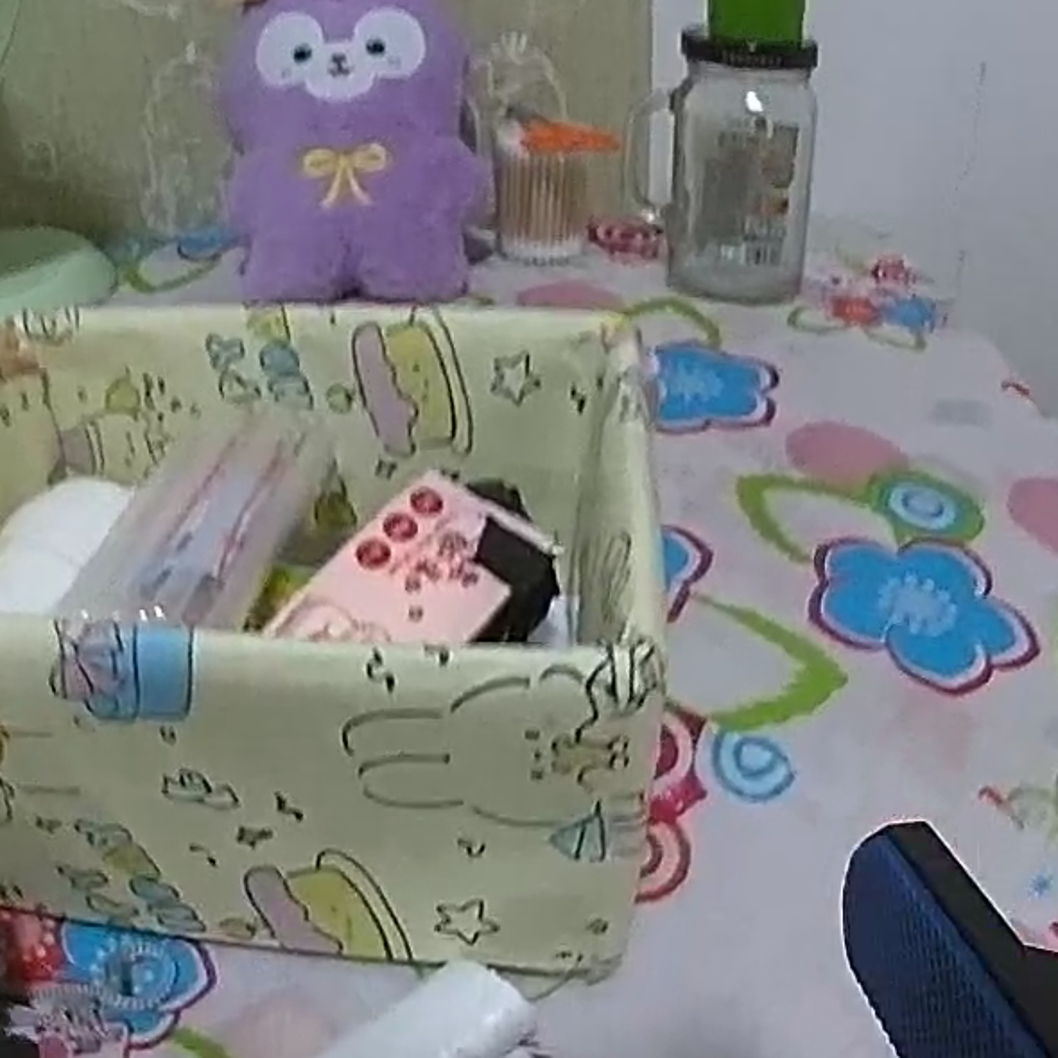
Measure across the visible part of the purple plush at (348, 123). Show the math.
Physical size ≈ 12.4 cm
Endpoints: (228, 130), (459, 117)
Size in pixels = √((459 - 228)² + (130 - 117)²) = 231 px
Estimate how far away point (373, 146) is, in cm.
53.9
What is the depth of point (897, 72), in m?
0.612
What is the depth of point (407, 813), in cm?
20.6
